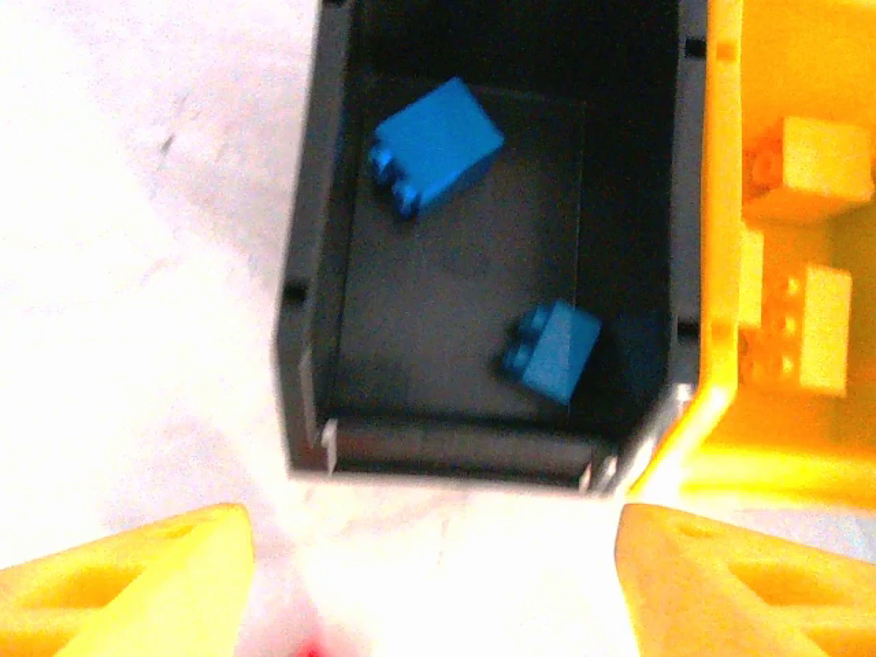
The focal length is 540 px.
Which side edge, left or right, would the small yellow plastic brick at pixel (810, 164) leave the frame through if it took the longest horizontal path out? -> Left
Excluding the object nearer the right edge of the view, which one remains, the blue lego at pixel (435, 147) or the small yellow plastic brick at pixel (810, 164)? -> The blue lego
